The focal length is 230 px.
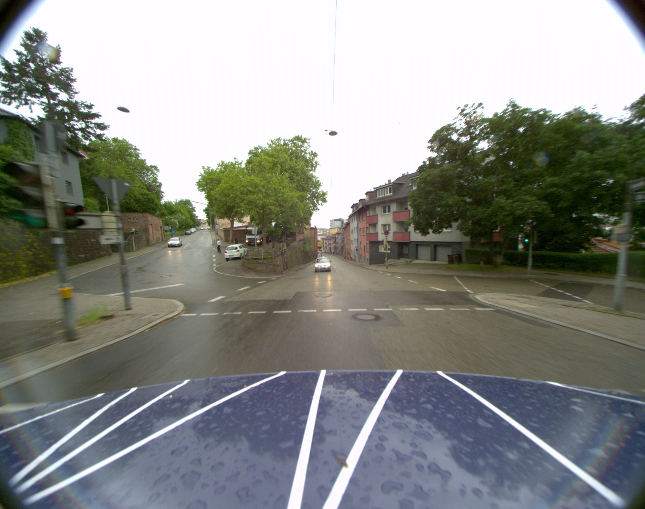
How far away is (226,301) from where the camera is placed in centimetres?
878

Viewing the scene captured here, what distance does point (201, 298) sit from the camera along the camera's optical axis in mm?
9546

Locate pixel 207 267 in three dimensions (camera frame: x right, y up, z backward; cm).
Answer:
(-1025, -91, -1996)

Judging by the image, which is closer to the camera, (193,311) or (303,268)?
(193,311)

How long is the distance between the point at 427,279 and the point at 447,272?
169 inches

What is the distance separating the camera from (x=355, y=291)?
10493 mm

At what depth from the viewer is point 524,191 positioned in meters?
13.4

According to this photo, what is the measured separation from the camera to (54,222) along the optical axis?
4200 millimetres

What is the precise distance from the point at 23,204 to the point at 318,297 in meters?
7.67

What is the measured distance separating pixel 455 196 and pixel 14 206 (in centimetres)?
2046

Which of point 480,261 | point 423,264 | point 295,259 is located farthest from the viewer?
point 295,259

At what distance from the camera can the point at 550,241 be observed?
22.7 meters

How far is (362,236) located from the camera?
45.1 meters

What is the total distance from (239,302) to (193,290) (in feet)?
15.6

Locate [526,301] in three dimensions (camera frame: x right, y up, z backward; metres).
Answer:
(8.12, -1.79, -9.06)

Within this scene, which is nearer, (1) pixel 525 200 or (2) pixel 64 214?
(2) pixel 64 214

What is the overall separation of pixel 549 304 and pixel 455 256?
571 inches

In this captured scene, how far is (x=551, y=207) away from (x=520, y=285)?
476 cm

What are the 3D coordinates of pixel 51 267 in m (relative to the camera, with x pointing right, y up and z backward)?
(-4.96, -0.20, -4.13)

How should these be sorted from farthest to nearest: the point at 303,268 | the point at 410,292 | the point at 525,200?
the point at 303,268
the point at 525,200
the point at 410,292

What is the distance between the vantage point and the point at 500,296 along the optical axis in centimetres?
1019

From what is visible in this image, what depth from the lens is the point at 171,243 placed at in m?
36.6

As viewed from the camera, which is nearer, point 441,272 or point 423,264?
point 441,272
